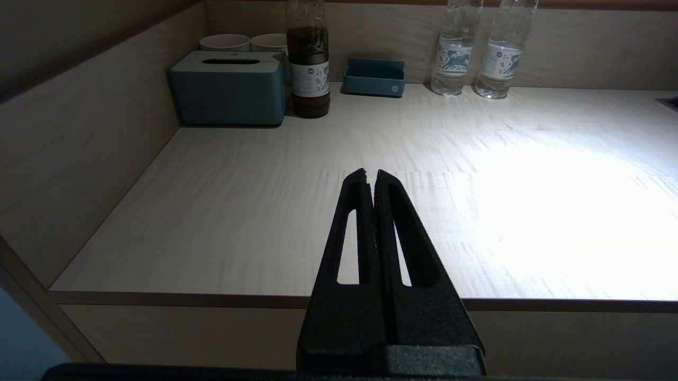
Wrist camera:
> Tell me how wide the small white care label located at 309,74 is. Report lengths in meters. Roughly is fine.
0.06 m.
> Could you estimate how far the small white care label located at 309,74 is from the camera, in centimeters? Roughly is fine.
54 cm.
